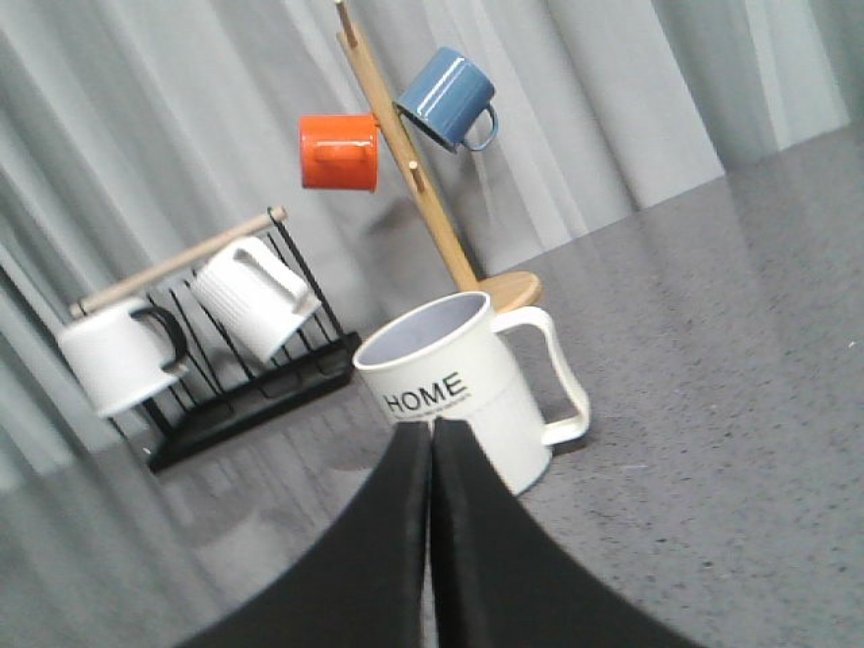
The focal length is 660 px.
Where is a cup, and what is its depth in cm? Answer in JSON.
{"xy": [466, 385], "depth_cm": 33.3}
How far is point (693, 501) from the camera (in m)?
0.292
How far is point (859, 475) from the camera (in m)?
0.264
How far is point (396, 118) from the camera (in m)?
0.618
